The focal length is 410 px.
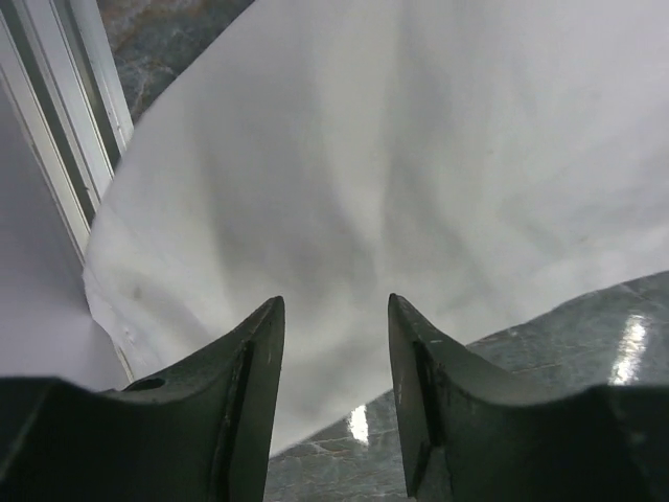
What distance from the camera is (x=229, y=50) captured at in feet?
0.420

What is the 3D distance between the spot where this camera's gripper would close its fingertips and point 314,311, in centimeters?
2.7

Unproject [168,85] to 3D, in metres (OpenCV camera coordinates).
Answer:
(-0.057, -0.056, 0.135)

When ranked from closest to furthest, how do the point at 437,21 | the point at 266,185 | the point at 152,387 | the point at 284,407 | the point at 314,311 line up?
the point at 152,387
the point at 437,21
the point at 266,185
the point at 314,311
the point at 284,407

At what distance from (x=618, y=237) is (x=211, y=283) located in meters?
0.161

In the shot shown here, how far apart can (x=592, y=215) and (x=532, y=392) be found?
0.116 meters

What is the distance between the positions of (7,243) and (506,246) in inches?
7.31

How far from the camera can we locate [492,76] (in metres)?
0.132

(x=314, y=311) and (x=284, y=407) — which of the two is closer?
(x=314, y=311)

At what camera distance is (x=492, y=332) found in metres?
0.180

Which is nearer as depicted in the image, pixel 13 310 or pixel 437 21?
pixel 437 21

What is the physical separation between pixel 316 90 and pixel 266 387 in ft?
0.307

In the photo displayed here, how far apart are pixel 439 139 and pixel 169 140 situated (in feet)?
0.306

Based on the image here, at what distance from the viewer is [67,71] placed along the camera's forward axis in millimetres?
134

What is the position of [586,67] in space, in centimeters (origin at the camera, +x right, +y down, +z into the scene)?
(7.9, -6.0, 13.0)

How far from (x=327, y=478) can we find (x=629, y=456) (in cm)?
23.2

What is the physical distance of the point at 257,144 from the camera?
142 mm

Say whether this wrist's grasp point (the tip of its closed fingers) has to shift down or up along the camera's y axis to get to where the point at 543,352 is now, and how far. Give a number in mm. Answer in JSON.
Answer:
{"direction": "down", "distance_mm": 27}

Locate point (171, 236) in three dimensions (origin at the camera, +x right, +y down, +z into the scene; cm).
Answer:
(-6.4, -0.6, 15.6)

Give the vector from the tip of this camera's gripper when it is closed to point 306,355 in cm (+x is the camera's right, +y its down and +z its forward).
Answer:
(-1.3, 2.7, 3.5)

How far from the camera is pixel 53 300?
164 millimetres

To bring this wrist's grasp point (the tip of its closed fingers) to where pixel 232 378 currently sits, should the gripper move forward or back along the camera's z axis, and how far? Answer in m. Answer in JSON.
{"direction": "back", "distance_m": 0.069}

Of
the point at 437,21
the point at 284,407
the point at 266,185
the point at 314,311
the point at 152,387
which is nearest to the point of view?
the point at 152,387

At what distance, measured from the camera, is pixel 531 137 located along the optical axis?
141 millimetres

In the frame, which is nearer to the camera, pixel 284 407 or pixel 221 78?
pixel 221 78

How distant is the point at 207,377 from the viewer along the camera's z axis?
0.077m

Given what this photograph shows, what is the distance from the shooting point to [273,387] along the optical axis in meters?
0.126
